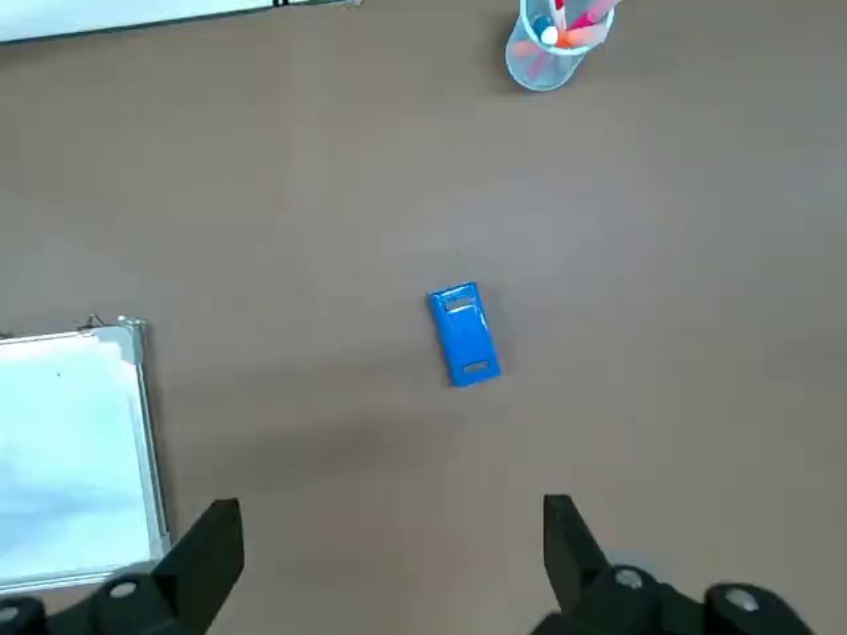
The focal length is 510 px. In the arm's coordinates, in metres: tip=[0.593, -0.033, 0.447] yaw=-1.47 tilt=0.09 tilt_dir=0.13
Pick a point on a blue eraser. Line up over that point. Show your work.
Blue eraser: at (459, 318)
Going straight down, the gripper lands at: (420, 355)
Error right in the picture ≈ 0.044 m
Error up in the picture ≈ 0.044 m
Picture right, in the arm's axes = (cos(yaw), sin(yaw)) = (cos(-1.47), sin(-1.47)) = (0.101, -0.995)
Picture up, in the arm's axes = (-sin(yaw), cos(yaw)) = (0.995, 0.101)
Move = error right × picture right + error up × picture up = 0.044 × (0.101, -0.995) + 0.044 × (0.995, 0.101) = (0.048, -0.039) m
Target = tip + move = (0.593, -0.033) + (0.048, -0.039) = (0.641, -0.072) m
Length of the move = √(0.048² + (-0.039)²) = 0.062 m
Lined up before moving (within 0.02 m)? 0.062 ≥ 0.02, so no
